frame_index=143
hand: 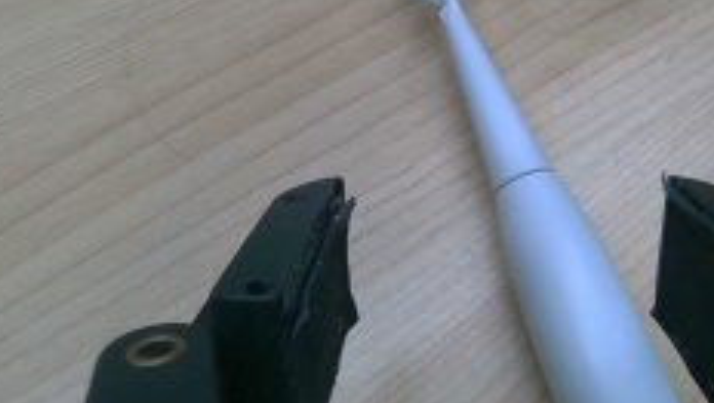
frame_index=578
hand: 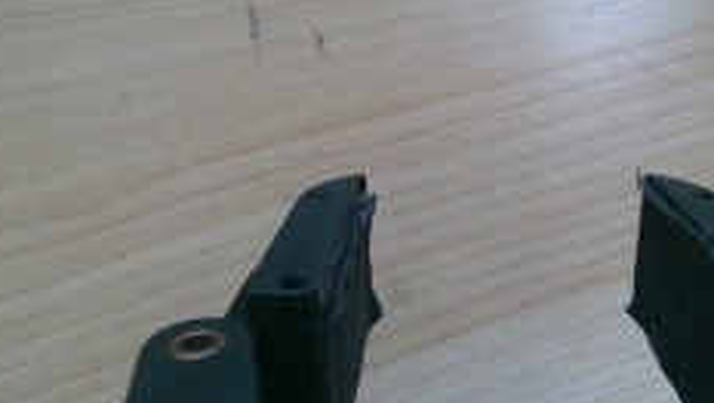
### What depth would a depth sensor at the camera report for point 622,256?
16.2 cm or so.

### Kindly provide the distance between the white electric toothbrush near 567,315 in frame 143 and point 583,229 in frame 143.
Estimated: 2.1 cm.

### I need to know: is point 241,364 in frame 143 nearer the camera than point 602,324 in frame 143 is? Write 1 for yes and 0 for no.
1

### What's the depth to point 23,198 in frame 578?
That's 19.5 cm.

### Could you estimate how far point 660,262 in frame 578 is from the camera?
9.0 cm or so.

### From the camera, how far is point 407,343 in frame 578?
Roughly 15.5 cm.

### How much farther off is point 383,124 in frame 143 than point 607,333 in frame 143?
Around 4.7 cm deeper.

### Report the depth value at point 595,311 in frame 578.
Close to 15.3 cm.

